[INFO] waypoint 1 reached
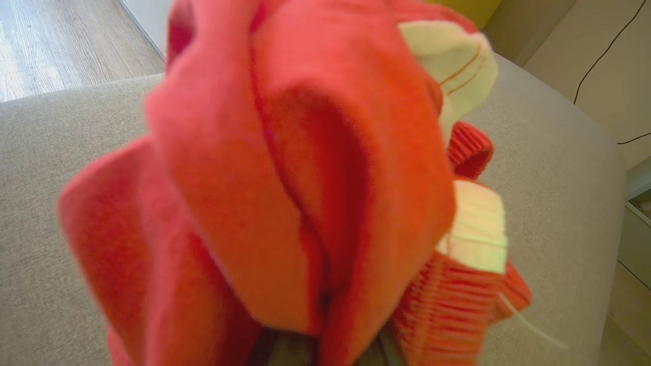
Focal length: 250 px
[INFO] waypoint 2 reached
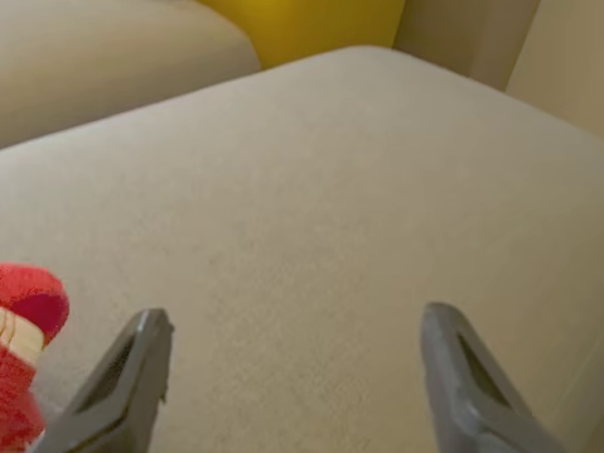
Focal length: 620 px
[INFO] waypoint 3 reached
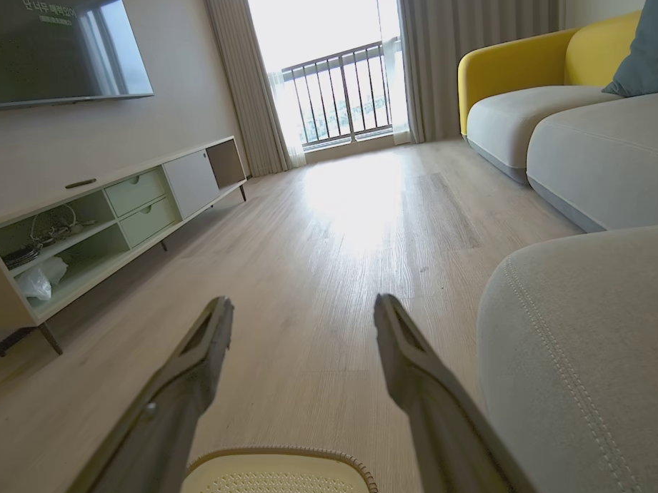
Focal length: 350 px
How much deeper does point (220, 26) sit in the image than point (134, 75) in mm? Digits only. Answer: 1118
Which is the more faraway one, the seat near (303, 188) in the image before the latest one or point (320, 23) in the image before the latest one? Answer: point (320, 23) in the image before the latest one
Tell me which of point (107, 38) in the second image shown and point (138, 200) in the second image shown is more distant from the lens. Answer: point (107, 38) in the second image shown
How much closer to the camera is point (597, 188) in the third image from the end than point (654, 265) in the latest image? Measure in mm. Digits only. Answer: 59
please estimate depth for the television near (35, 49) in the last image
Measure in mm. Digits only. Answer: 1389
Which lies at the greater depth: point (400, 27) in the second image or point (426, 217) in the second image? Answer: point (400, 27) in the second image
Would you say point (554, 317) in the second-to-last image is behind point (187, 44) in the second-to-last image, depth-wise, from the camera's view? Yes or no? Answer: no
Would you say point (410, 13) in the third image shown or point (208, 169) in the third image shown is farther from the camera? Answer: point (410, 13) in the third image shown
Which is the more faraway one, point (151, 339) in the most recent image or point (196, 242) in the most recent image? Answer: point (196, 242) in the most recent image
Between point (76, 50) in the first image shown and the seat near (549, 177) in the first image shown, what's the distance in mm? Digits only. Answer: 1242
